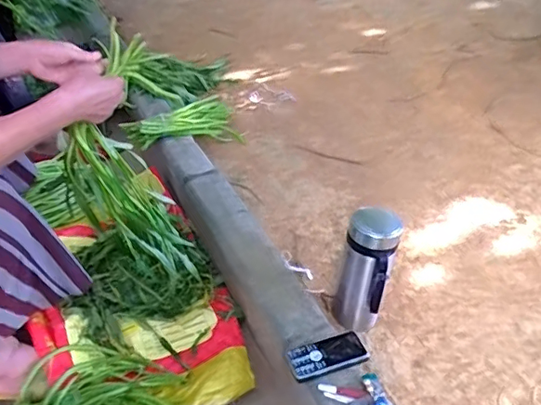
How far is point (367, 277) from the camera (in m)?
0.882
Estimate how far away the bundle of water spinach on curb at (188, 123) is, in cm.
143.8
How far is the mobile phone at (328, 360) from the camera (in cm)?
83.0
